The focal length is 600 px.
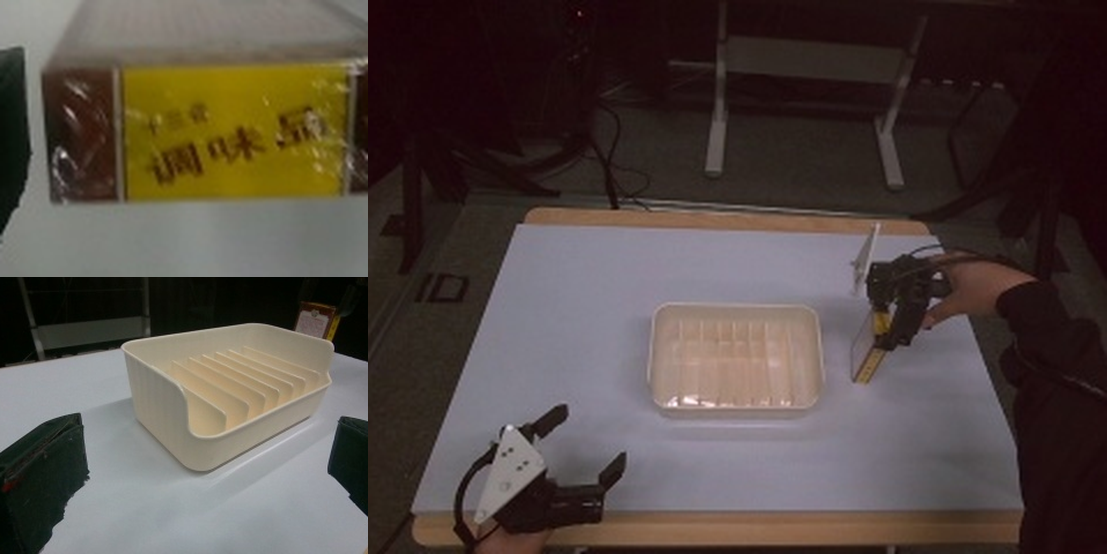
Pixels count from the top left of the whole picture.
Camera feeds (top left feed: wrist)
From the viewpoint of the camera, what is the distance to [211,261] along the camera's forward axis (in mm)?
247

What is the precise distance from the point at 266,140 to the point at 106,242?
6.18 inches

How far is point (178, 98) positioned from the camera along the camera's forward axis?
0.092m

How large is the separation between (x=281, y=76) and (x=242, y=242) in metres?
0.160

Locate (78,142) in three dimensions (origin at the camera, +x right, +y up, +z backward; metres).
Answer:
(-0.016, 0.000, -0.094)

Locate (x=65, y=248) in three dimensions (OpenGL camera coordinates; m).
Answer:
(-0.047, -0.042, -0.240)

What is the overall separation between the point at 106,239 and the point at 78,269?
0.058 feet

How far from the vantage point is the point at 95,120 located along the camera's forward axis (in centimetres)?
9.2

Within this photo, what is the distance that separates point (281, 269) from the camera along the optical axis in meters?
0.250

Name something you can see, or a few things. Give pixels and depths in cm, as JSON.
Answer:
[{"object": "small box", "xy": [236, 106], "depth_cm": 9.3}]

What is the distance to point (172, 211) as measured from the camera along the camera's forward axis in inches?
9.34

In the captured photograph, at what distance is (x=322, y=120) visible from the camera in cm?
9.5

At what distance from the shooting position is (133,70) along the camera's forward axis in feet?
0.295

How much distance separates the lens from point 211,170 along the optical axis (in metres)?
0.097
